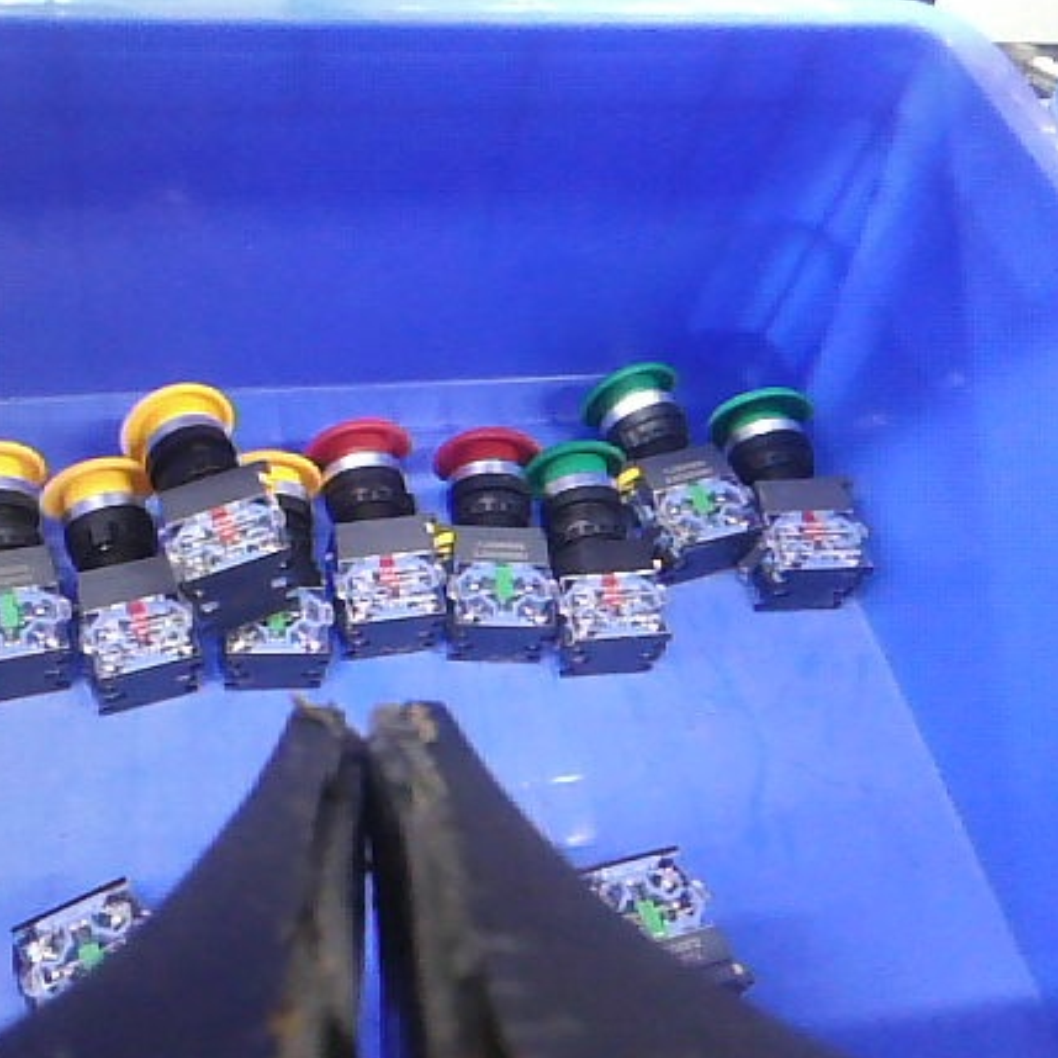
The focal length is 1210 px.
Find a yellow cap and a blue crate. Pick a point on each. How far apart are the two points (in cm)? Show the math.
Yellow cap: pixel (171, 403), depth: about 39.4 cm
Blue crate: pixel (28, 220), depth: about 38.1 cm
Gap across the image: about 7.0 cm
Depth gap = 39.4 - 38.1 = 1.3 cm
Straight-line distance = sqrt(gap across the image^2 + depth gap^2) = sqrt(7.0^2 + 1.3^2) = 7.1 cm
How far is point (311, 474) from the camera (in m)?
0.41
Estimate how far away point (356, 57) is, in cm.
35.4
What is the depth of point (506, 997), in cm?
6.5
